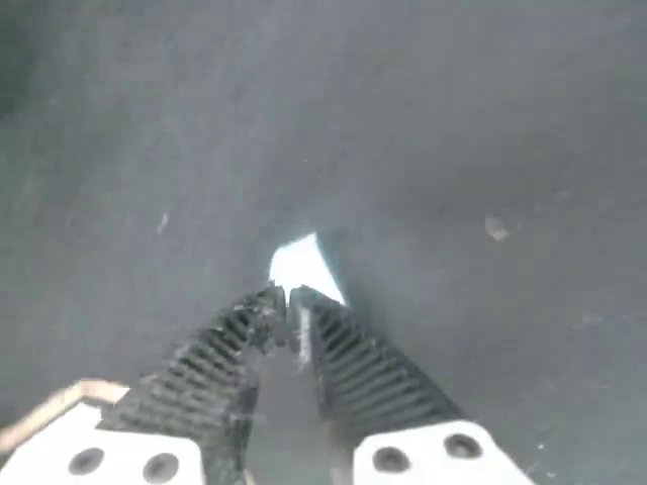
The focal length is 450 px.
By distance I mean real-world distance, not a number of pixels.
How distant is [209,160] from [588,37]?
127 mm

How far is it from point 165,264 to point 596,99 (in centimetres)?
15.9

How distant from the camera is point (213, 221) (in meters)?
0.17

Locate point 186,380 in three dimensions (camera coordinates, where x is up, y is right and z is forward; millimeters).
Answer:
(-28, -29, 92)

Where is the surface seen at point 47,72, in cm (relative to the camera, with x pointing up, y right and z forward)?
(5.4, -8.9, 14.4)

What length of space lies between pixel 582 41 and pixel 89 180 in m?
0.17

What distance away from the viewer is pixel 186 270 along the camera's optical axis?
6.79 inches

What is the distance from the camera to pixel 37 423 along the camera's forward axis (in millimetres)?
197

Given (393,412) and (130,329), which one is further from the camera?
(130,329)

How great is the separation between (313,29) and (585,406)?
18.6 centimetres

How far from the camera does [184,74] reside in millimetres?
145

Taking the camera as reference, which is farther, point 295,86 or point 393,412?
point 295,86

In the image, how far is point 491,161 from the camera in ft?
0.51

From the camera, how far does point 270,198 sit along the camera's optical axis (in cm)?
16.1

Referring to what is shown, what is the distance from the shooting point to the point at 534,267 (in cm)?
17.1

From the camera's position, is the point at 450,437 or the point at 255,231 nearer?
the point at 450,437

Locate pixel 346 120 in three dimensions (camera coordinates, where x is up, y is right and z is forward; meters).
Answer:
(0.040, 0.006, 0.151)

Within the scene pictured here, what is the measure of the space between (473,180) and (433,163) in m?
0.02

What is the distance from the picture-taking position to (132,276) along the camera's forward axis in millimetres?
173

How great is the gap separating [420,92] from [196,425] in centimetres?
11.7

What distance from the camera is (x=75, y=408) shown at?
7.68 inches
